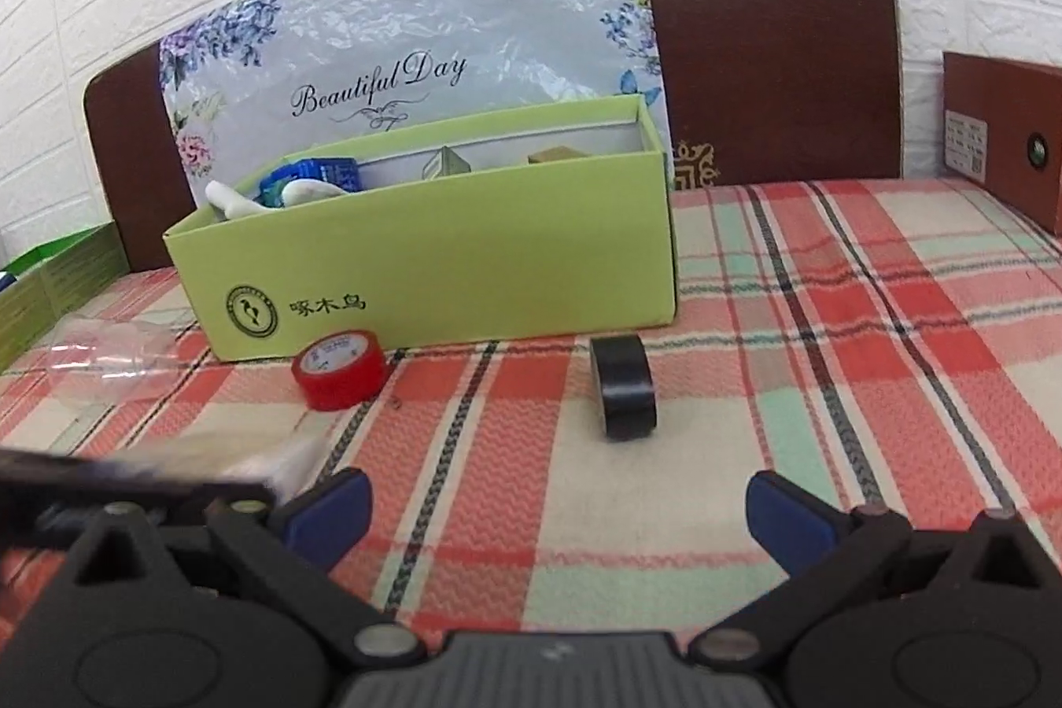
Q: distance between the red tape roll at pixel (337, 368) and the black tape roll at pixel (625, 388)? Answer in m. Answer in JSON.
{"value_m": 0.134}
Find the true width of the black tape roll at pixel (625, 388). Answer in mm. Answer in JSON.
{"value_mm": 20}
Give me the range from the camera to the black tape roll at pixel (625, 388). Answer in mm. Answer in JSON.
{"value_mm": 207}
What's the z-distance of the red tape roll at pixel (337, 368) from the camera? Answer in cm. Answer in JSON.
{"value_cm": 25.6}
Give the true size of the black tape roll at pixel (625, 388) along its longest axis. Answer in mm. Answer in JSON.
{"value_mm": 40}
